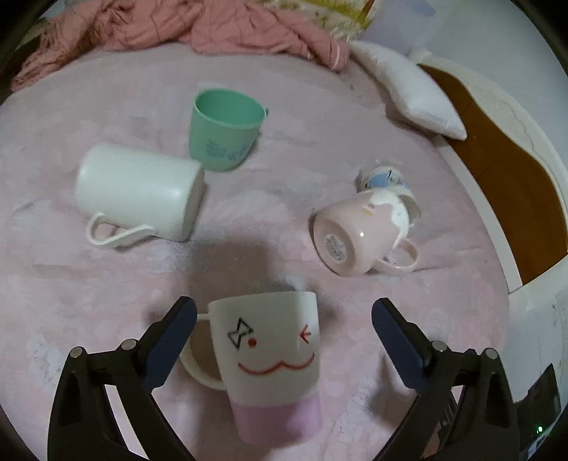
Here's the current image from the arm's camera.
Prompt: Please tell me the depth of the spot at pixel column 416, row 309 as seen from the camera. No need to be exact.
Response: 25 cm

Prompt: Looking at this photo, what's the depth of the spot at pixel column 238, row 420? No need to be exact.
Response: 11 cm

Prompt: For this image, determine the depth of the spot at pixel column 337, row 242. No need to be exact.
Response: 22 cm

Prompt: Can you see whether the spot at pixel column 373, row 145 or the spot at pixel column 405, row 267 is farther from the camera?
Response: The spot at pixel column 373, row 145

